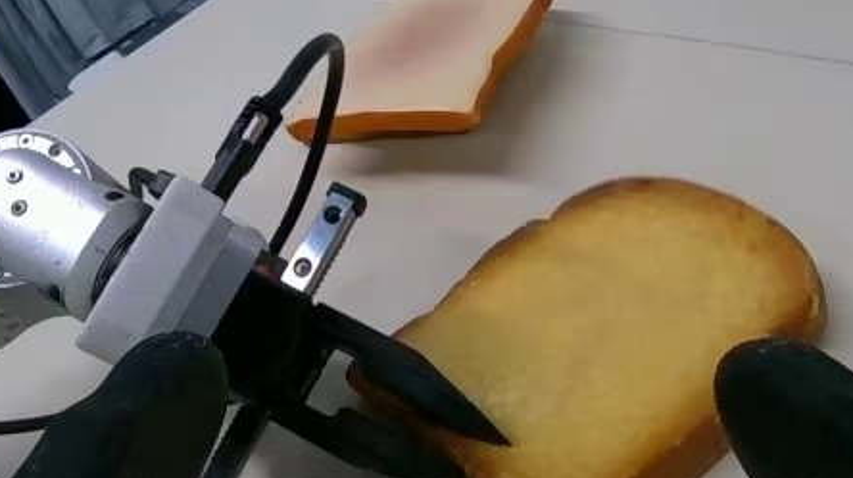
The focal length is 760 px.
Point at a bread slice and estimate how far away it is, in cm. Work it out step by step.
Pixel: (588, 329)
Edges: (467, 473), (765, 218)
Apparent size = √((765 - 467)² + (473 - 218)²) = 392 px
Physical size ≈ 12.9 cm
Depth = focal length · physical size / apparent size = 760 · 12.9 / 392 = 25.0 cm
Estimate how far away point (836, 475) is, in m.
0.07
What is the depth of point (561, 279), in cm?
26.4
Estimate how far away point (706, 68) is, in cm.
34.9
